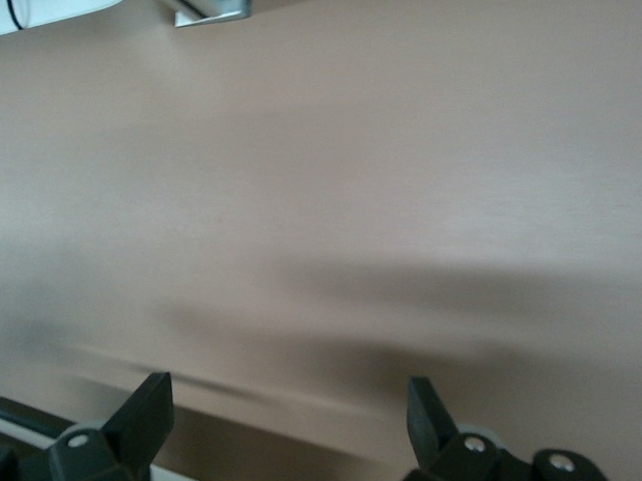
Which would the camera see as farther away: the surface at (144, 27) or the surface at (623, 425)?
The surface at (144, 27).

Is the surface at (416, 34) less than 60cm out from the lens? Write 1 for yes and 0 for no.
1

Work out how far the surface at (327, 448) is from the camera's viewpoint. I need it in cm.
33.1cm.

